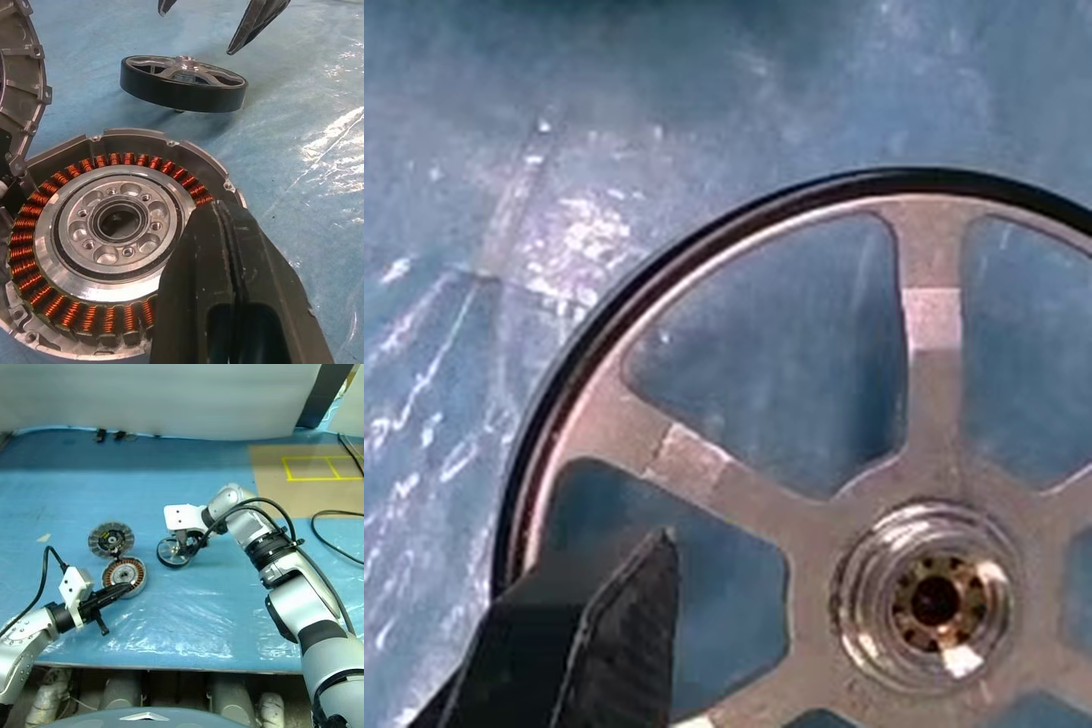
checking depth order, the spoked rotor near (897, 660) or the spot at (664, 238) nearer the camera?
the spoked rotor near (897, 660)
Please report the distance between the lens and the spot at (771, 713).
12.6 centimetres
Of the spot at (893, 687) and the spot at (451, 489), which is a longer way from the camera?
the spot at (451, 489)
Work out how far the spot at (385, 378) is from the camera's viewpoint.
15.1 centimetres
